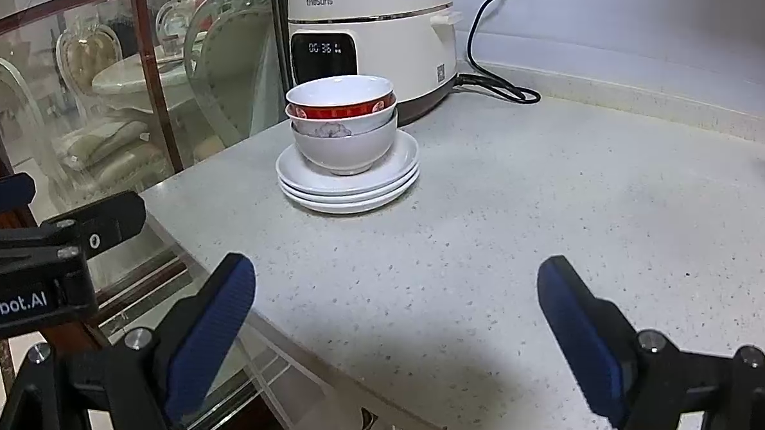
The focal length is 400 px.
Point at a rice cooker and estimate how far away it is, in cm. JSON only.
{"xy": [389, 25], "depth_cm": 46.5}
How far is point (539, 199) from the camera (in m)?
0.365
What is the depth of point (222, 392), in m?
0.779
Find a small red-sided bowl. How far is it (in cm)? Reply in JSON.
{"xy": [325, 92], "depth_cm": 39.0}
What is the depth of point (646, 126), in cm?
50.3
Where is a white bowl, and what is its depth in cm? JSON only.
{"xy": [343, 155], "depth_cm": 35.3}
